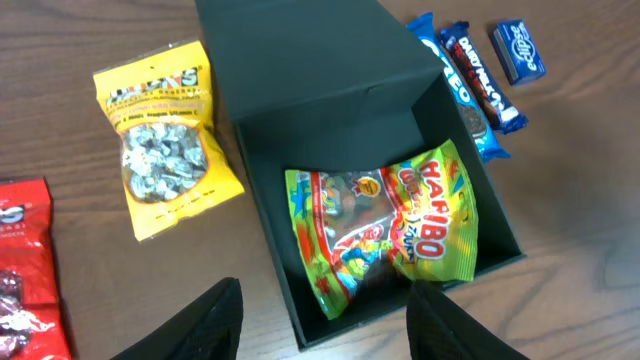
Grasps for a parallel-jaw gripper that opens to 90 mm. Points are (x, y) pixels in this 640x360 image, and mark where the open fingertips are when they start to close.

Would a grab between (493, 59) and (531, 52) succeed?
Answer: Yes

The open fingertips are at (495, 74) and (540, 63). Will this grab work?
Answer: Yes

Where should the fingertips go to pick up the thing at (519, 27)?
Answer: [[493, 26], [525, 87]]

